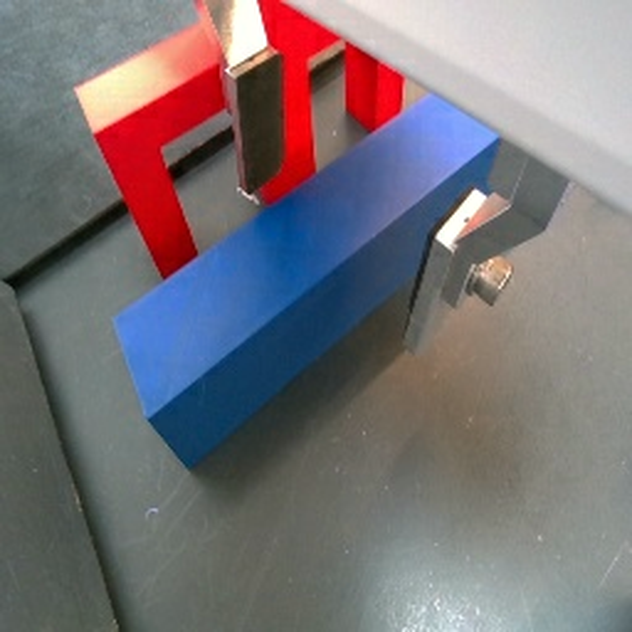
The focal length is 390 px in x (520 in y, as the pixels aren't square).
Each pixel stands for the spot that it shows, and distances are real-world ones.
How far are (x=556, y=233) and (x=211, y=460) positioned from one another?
17.9 cm

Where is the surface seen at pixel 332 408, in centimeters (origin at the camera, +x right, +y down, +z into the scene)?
(1.0, 2.7, 15.8)

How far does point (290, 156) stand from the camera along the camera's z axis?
200 mm

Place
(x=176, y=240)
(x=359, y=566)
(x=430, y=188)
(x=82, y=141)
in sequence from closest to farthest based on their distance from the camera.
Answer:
(x=359, y=566), (x=430, y=188), (x=176, y=240), (x=82, y=141)

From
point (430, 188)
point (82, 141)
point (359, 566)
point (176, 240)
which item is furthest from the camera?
point (82, 141)

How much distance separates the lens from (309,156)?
0.208 m

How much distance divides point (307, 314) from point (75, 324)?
0.122 m

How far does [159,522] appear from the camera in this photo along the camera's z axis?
14.4 centimetres

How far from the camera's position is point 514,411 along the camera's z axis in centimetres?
15.0

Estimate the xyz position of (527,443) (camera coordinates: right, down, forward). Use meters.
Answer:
(0.082, 0.035, 0.144)

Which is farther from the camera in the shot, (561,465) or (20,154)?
(20,154)

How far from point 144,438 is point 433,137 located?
156 mm

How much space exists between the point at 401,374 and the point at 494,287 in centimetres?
5.2

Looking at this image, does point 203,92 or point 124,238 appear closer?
point 203,92

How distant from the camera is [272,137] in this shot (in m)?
0.174

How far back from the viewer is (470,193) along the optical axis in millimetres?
122

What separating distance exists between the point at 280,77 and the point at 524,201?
108 millimetres

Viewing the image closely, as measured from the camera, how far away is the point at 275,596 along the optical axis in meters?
0.129

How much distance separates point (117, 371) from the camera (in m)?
0.174

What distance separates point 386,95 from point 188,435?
0.568ft

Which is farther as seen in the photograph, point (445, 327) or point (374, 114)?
point (374, 114)

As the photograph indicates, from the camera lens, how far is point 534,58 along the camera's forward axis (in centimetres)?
5.6

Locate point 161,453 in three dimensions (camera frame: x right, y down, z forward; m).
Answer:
(-0.059, 0.041, 0.155)
